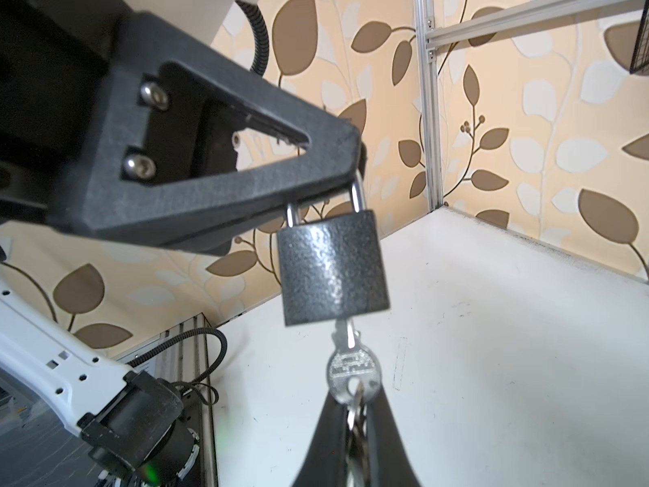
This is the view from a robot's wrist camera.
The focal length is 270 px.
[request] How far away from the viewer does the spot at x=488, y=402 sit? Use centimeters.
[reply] 34.8cm.
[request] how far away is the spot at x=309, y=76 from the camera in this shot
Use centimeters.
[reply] 59.8cm.
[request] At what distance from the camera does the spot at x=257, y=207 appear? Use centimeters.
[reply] 8.7cm.
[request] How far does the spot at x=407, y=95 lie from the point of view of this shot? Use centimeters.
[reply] 70.5cm.
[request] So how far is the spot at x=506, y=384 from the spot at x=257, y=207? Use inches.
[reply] 17.0in.
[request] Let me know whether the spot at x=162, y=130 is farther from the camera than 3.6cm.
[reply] Yes.
